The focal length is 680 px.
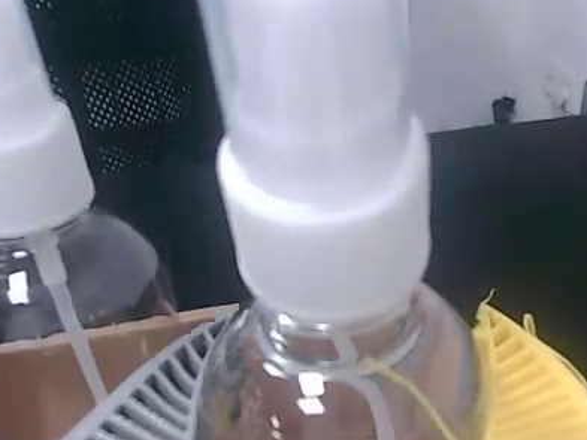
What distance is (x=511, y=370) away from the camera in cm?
10.3

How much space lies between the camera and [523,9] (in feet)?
5.364

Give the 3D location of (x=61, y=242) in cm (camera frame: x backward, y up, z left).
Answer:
(-12.1, -0.4, 4.0)

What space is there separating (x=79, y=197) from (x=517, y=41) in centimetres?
172.8

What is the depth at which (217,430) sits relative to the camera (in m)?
0.098

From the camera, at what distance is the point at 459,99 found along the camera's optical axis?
69.20 inches

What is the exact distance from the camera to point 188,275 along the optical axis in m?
0.318

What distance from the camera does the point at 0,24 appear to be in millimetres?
104

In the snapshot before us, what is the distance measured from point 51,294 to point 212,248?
212 mm

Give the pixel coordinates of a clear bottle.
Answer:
[323,200]

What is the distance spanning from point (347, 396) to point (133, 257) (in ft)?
0.188

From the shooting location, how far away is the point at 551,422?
0.304 ft

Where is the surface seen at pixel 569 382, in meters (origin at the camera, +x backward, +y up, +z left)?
(-0.097, -0.024, -0.040)

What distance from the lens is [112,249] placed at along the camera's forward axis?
0.128m
